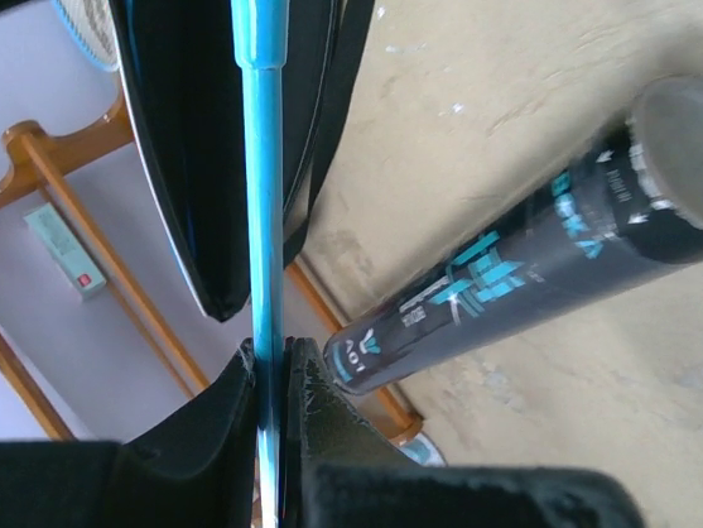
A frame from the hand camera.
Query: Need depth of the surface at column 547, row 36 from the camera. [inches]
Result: That's 10.0 in.
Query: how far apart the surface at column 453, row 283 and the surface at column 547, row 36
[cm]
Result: 13.0 cm
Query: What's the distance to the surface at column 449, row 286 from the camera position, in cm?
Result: Roughly 30.5 cm from the viewpoint.
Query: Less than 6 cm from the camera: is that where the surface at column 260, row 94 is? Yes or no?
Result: no
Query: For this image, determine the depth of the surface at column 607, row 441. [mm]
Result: About 383 mm from the camera.
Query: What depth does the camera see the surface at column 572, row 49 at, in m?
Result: The depth is 0.248 m.
